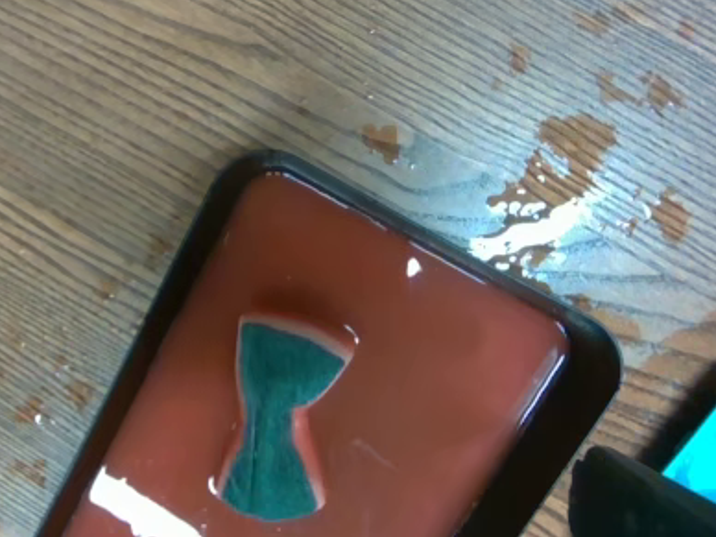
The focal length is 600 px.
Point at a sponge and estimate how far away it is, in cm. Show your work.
Pixel: (294, 353)
Opposite edges: (260, 519), (300, 318)
Span in pixels = √((300 - 260)² + (519 - 318)²) = 205 px
Actual span ≈ 9.5 cm
Distance from the camera = focal length × actual span / span in pixels = 600 × 9.5 / 205 = 27.8 cm
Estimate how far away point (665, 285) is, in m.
0.277
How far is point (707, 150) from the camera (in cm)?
26.8
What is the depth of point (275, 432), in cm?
27.1
